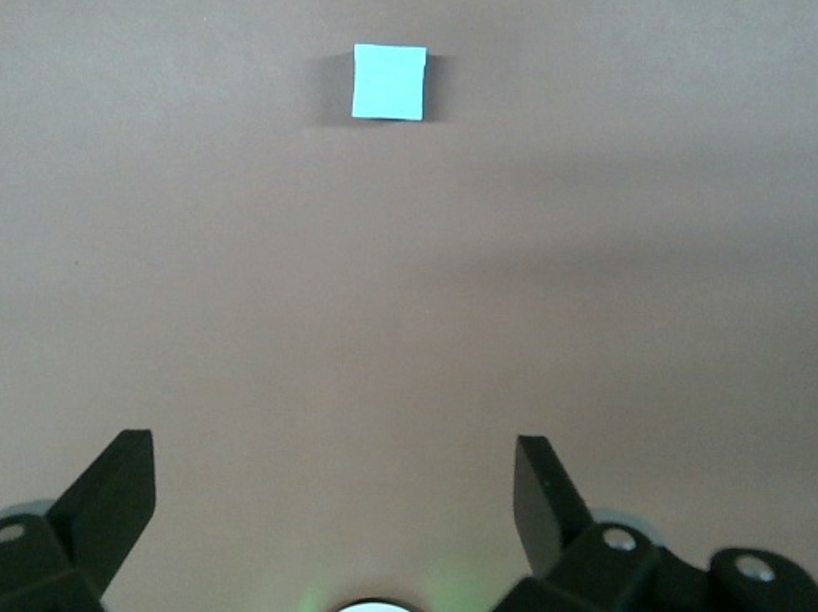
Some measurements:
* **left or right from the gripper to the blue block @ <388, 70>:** Right.
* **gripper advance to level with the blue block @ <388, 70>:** 406 mm.
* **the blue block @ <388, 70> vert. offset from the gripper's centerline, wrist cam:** Up: 180 mm.
